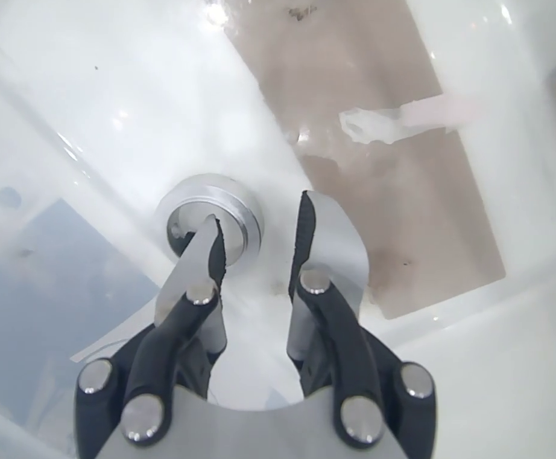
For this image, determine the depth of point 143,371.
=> 6.4 centimetres
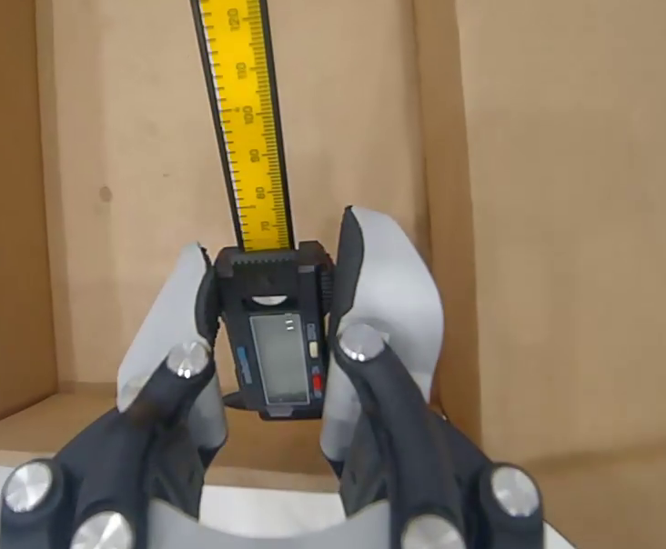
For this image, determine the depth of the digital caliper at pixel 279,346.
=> 12.8 centimetres
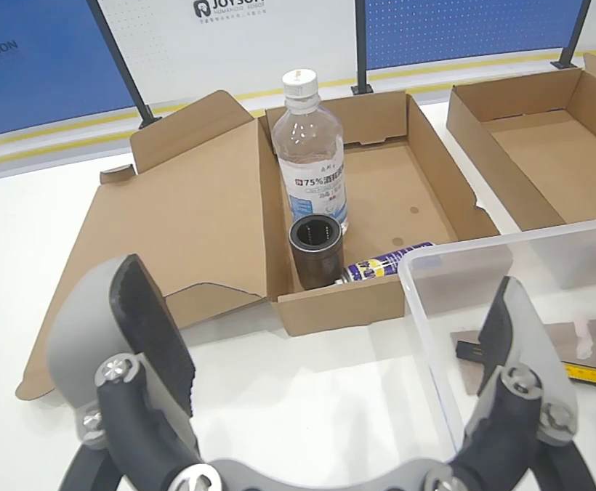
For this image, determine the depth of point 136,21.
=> 206.3 centimetres
